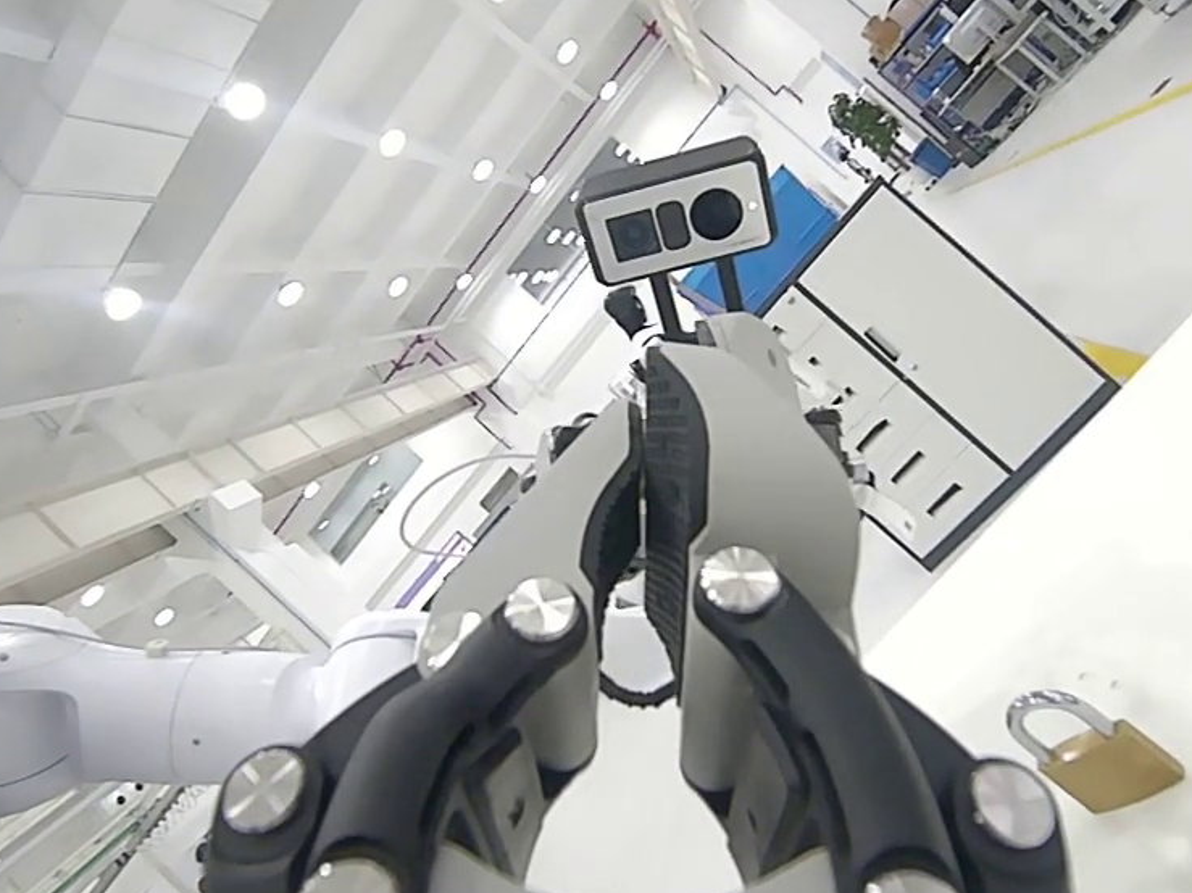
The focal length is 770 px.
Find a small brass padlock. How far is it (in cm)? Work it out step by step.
Location: (1107, 764)
Edges: (1019, 698), (1150, 797)
Apparent size = sqrt((1150 - 1019)**2 + (797 - 698)**2) = 164 px
Physical size ~ 6.6 cm
Depth = focal length * physical size / apparent size = 770 * 6.6 / 164 = 31.0 cm
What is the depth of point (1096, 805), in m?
0.32
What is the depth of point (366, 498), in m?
6.35
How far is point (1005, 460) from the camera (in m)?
1.97
